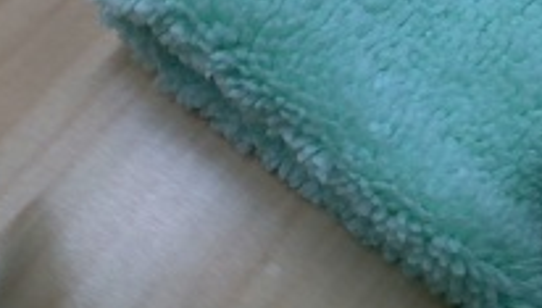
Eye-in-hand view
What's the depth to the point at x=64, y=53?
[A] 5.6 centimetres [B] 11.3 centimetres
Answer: B
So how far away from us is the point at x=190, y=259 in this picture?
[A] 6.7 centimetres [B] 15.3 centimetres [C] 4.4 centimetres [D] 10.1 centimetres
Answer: D
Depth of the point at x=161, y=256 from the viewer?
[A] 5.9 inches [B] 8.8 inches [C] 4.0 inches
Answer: C
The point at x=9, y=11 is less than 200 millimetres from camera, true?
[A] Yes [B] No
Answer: A
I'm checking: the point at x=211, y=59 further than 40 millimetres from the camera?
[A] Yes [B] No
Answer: A
